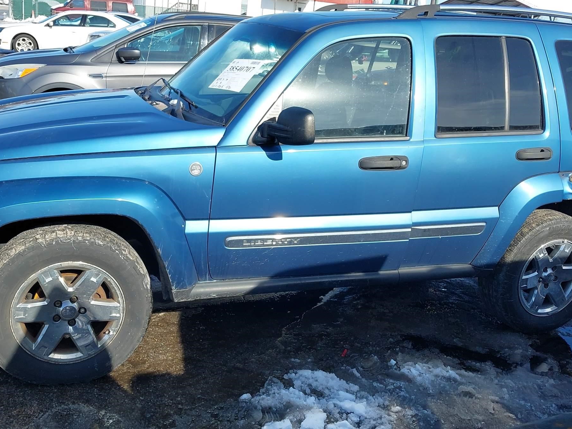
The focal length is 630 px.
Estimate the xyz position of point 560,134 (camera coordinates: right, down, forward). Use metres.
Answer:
(1.78, -0.52, 4.10)

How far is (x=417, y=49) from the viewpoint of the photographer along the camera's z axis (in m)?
3.78

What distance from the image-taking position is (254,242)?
3507 millimetres

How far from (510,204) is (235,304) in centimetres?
201

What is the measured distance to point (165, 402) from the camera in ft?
11.0

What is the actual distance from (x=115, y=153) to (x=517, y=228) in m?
2.57

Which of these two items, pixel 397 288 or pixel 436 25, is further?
pixel 397 288

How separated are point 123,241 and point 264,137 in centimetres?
94

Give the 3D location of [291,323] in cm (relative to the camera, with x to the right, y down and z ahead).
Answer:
(4, 75, 435)

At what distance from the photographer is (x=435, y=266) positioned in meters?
4.03

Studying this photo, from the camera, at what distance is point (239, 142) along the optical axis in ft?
11.1

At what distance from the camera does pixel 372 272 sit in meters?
3.87

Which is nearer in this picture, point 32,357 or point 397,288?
point 32,357

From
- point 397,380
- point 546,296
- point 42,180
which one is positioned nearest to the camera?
point 42,180

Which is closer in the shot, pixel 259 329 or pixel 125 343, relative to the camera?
pixel 125 343

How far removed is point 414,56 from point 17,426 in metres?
2.94

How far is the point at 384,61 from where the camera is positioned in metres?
3.75

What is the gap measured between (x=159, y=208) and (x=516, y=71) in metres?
2.45

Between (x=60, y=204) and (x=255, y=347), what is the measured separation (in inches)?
60.7

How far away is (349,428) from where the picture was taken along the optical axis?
3225mm

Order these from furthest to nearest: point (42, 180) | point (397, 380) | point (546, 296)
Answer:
point (546, 296)
point (397, 380)
point (42, 180)

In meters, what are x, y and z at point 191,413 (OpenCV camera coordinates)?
(-0.48, 1.02, 3.26)

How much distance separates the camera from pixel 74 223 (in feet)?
10.9
